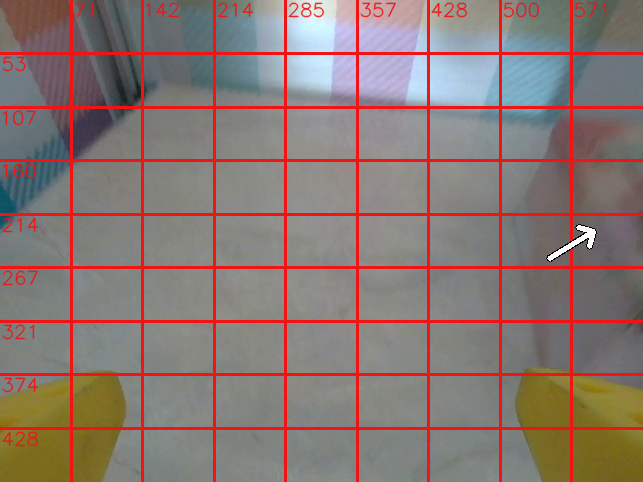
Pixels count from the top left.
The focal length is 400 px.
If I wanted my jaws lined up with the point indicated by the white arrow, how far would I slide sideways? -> 13.6 centimeters to the right
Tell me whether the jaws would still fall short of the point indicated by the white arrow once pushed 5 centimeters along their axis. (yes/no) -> Yes
